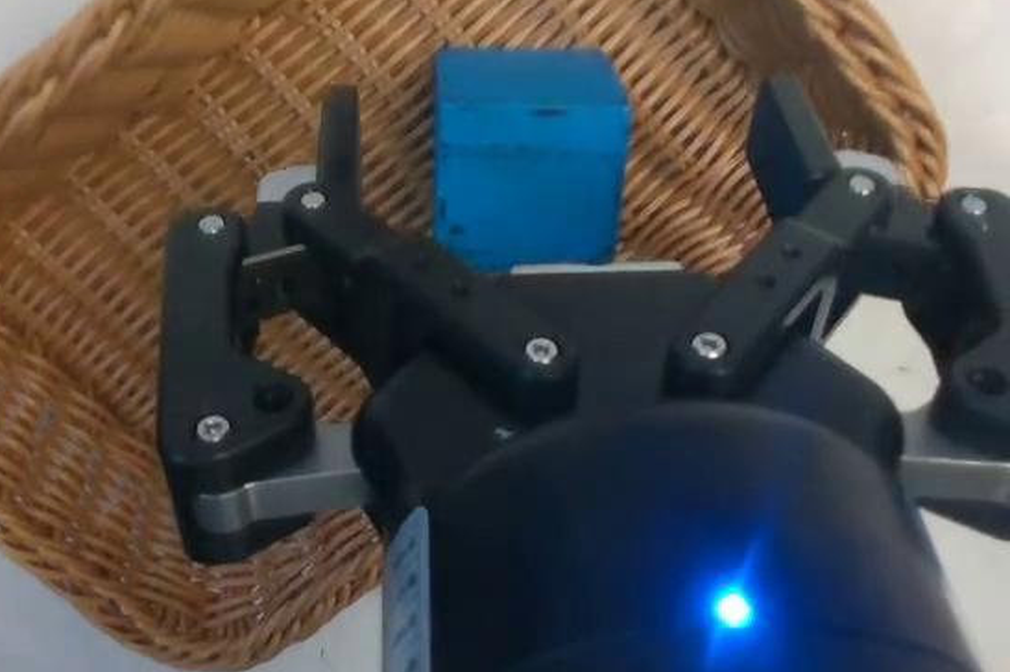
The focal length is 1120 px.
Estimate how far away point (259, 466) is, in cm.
14.3
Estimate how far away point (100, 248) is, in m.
0.366
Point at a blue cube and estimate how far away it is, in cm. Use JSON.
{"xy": [532, 122], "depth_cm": 28.1}
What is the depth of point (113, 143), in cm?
35.0
